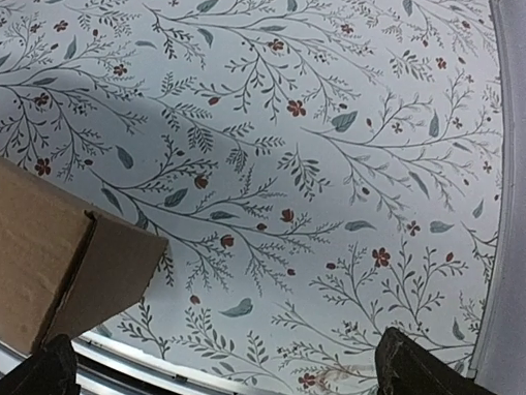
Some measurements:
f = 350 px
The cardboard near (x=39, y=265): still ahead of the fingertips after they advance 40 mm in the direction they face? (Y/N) N.
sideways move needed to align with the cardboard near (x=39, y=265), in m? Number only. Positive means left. 0.066
